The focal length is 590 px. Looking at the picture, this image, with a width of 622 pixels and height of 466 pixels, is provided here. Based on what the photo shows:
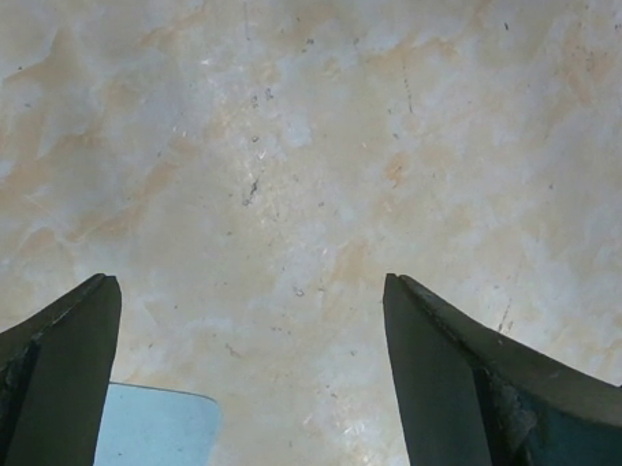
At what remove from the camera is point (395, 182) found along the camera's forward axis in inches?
11.03

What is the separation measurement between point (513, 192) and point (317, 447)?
164 millimetres

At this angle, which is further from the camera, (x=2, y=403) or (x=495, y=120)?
(x=495, y=120)

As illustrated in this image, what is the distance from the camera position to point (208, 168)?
0.233 metres

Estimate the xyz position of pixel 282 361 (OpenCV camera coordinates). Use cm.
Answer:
(-1.4, 5.8, 27.1)

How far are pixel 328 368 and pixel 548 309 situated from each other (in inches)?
5.75

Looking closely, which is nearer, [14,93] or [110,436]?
[14,93]

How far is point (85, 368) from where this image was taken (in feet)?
0.380

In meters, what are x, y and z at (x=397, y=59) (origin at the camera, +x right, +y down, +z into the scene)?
(0.038, -0.077, 0.266)

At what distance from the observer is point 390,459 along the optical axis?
317mm

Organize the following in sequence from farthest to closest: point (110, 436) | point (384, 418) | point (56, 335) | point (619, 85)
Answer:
point (619, 85) > point (384, 418) > point (110, 436) > point (56, 335)

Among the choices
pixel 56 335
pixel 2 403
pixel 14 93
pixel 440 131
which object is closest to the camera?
pixel 2 403

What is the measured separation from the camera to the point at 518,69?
0.303m

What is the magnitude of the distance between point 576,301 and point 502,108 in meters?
0.133

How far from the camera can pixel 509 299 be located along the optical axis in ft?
1.101

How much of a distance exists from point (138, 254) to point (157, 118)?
53 millimetres

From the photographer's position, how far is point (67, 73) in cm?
19.8

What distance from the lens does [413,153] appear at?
28.2 centimetres

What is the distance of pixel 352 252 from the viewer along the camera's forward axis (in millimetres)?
276

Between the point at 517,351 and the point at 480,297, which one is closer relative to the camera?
the point at 517,351

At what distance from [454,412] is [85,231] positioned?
0.159m

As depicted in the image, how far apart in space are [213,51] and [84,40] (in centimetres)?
4.9

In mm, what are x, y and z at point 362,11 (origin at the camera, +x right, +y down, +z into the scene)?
(22, -94, 252)
